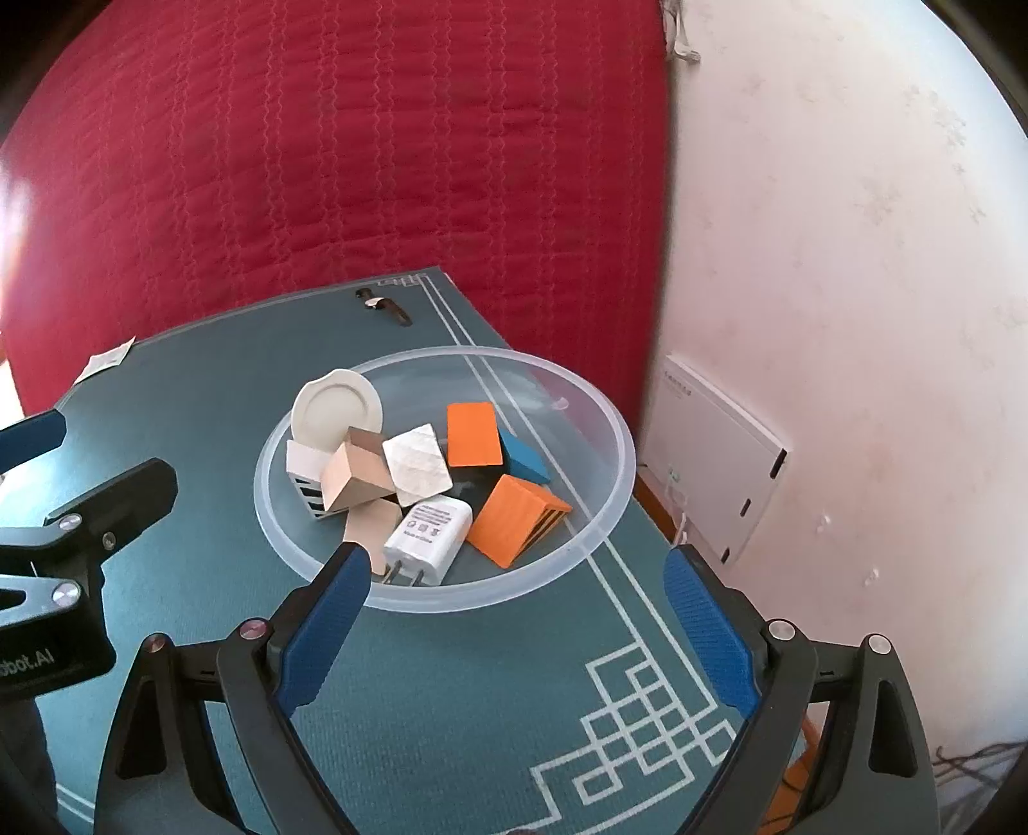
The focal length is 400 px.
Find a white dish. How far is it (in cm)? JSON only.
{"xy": [336, 412], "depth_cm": 24.1}
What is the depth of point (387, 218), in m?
0.596
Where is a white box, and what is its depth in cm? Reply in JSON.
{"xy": [723, 457], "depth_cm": 75.6}
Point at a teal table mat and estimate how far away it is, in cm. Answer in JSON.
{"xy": [489, 694], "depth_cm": 14.5}
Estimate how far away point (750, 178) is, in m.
0.512
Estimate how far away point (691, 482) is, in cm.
87.9
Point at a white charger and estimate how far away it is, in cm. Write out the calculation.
Position in the image: (429, 534)
Opposite edges: (401, 522), (457, 554)
Span in pixels = sqrt((457 - 401)^2 + (554 - 522)^2) = 64 px
Actual span ≈ 3.2 cm
Depth = focal length * actual span / span in pixels = 400 * 3.2 / 64 = 20.0 cm
